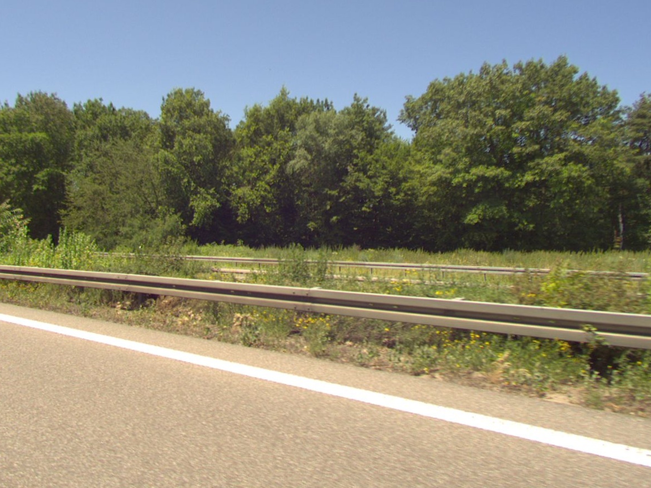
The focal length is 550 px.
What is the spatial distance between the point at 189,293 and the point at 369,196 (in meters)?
48.9

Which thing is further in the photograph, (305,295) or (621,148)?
(621,148)

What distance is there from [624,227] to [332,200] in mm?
28402

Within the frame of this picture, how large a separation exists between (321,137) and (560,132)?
21.5 m

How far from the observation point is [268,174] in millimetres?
56354

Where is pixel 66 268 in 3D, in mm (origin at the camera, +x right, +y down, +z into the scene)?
(-5612, 534, 11369)

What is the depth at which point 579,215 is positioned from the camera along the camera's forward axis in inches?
2090

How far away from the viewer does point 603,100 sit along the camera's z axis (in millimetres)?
52443

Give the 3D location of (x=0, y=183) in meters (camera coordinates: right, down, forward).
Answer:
(-33.86, -6.17, 53.71)

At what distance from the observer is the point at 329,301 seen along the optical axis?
7.13 metres

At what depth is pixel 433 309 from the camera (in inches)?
251

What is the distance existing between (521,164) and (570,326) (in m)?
50.7

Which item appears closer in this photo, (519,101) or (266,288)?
(266,288)

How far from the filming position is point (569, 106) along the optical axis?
51370mm

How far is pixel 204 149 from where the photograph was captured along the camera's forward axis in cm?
5179

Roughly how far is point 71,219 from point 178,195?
12.0 metres

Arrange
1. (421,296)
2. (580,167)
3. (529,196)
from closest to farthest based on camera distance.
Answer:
(421,296) < (580,167) < (529,196)

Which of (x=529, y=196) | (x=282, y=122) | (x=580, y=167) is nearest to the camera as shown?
(x=580, y=167)

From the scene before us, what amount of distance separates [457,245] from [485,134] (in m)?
11.1

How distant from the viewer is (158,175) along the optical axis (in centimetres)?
5843

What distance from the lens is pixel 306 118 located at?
60162 millimetres

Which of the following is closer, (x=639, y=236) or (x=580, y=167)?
(x=580, y=167)

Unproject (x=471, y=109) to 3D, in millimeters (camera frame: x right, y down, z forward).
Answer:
(13349, -12105, 53170)
